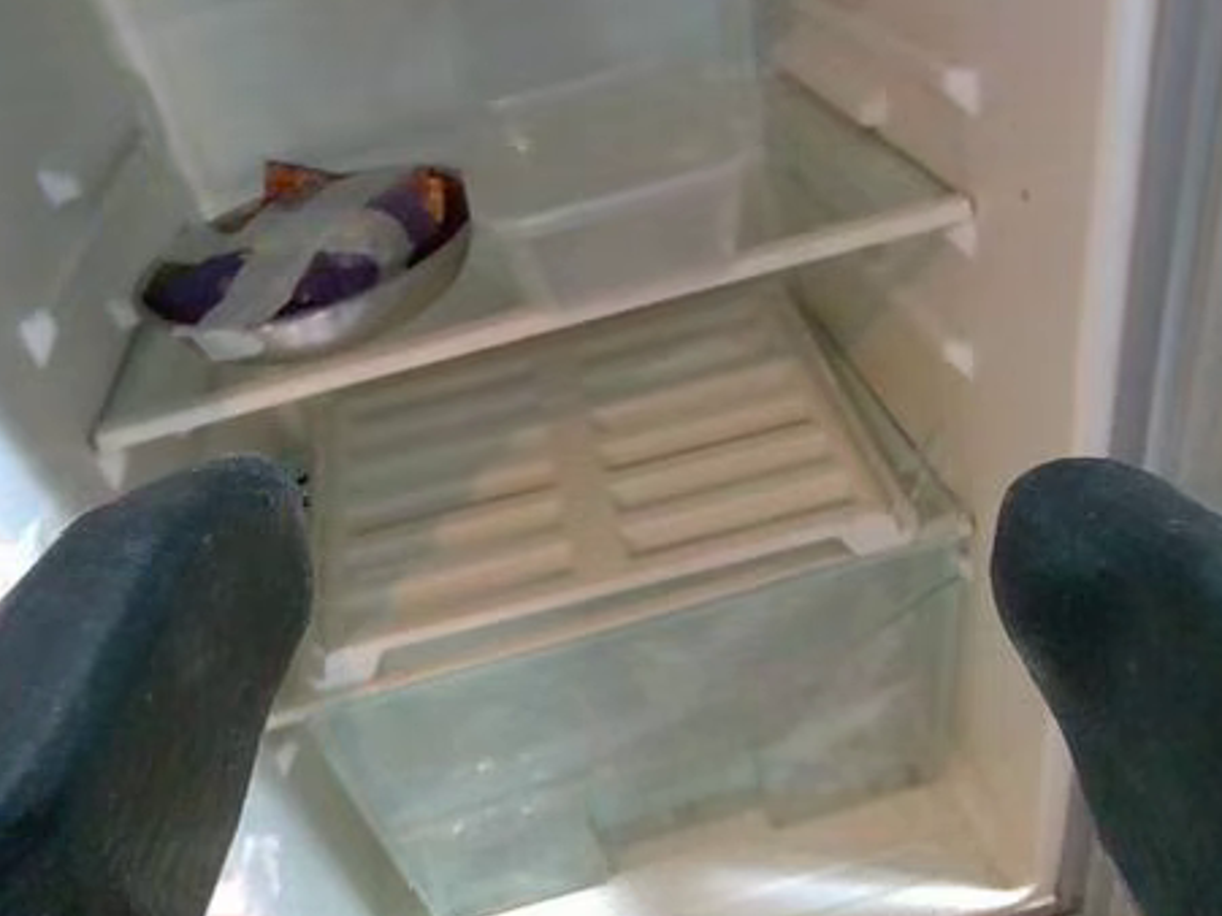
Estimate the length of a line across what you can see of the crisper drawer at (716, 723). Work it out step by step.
Actual size ≈ 35.1 cm
Edges: (365, 820), (953, 658)
Apparent size = √((953 - 365)² + (820 - 658)²) = 610 px
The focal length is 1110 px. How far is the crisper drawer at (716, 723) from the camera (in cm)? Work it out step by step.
Depth = focal length × actual size / apparent size = 1110 × 35.1 / 610 = 63.9 cm
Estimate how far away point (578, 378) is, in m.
0.707
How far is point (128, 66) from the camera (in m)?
0.611
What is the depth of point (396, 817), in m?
0.630
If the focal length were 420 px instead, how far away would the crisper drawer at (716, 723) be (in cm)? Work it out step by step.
Depth = focal length × actual size / apparent size = 420 × 35.1 / 610 = 24.2 cm
